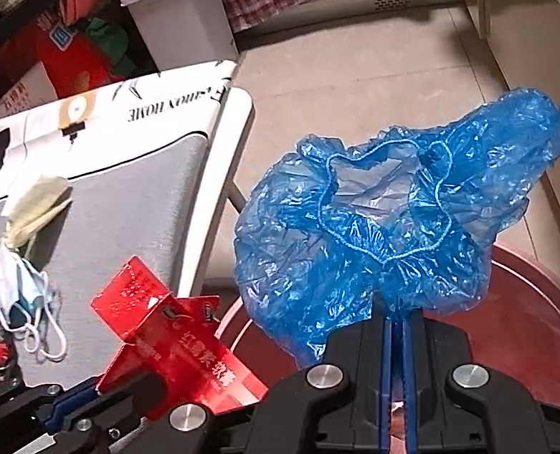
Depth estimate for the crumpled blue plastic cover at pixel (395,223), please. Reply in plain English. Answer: The crumpled blue plastic cover at pixel (395,223) has a depth from the camera of 12.6 cm.
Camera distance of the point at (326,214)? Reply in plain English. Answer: Measured from the camera, the point at (326,214) is 13.8 cm away.
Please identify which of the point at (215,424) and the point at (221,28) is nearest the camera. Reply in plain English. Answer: Of the point at (215,424) and the point at (221,28), the lower depth value goes to the point at (215,424).
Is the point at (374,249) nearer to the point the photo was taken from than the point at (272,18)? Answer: yes
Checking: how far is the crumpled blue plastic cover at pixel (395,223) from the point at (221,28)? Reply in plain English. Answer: distance from the crumpled blue plastic cover at pixel (395,223) to the point at (221,28) is roughly 109.6 cm
